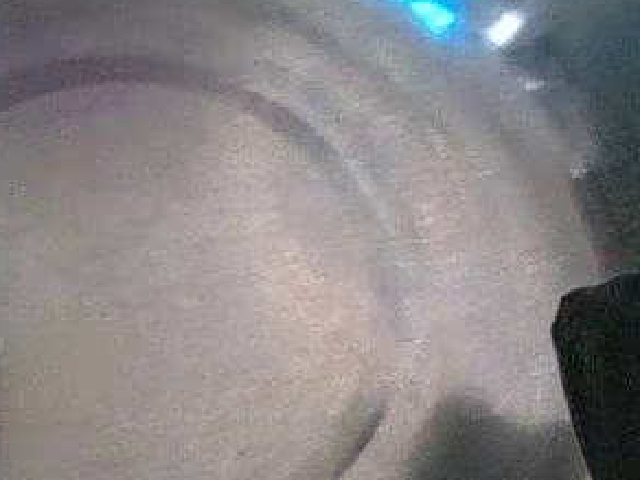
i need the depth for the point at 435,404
11.9 cm
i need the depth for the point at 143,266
11.9 cm
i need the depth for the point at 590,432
9.8 cm
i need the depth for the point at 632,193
13.4 cm
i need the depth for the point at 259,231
12.6 cm
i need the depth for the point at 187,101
13.4 cm
